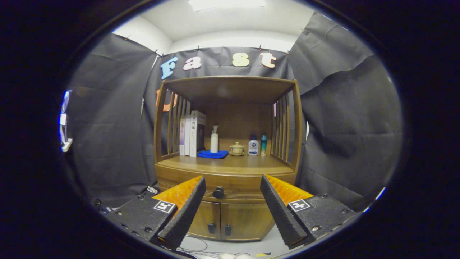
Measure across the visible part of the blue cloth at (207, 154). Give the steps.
Actual size ~ 15.7 cm
Opposite edges: (197, 154), (227, 154)
Size in the image = 227 - 197 = 30 px
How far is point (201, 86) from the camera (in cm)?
45.0
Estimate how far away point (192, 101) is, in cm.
68.3
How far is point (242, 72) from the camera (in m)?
1.062
